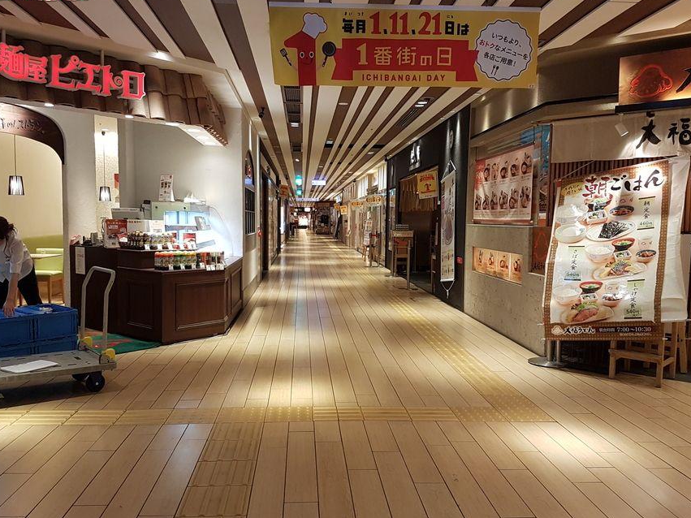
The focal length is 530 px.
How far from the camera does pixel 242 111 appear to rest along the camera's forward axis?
8549 millimetres

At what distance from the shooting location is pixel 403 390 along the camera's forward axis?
483 centimetres

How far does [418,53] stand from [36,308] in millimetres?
4395

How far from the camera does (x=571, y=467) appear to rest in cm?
339

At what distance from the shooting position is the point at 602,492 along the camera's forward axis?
308 centimetres

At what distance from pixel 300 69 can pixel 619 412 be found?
376 cm

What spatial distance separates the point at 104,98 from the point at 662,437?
595 cm

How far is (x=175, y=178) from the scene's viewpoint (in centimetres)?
855

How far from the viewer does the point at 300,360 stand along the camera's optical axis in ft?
19.0

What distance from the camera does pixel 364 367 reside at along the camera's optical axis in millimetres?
5581

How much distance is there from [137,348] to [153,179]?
3.58 m

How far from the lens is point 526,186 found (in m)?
6.44

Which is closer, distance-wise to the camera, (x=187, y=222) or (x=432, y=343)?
(x=432, y=343)

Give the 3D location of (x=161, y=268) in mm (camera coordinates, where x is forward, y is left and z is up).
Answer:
(6434, 2276, -116)

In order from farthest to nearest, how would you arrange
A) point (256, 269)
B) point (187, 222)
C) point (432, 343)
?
point (256, 269), point (187, 222), point (432, 343)

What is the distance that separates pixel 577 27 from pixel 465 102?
11.1ft

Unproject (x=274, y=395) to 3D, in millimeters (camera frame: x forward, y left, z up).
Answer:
(4609, 625, -1207)

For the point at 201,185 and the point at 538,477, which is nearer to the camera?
the point at 538,477

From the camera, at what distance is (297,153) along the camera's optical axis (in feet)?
49.7

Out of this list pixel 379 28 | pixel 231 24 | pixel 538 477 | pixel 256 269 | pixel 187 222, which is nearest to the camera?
pixel 538 477

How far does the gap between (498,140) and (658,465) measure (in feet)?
16.4

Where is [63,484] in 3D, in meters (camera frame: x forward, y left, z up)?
(3.01, 1.64, -1.31)

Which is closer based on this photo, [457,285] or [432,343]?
[432,343]
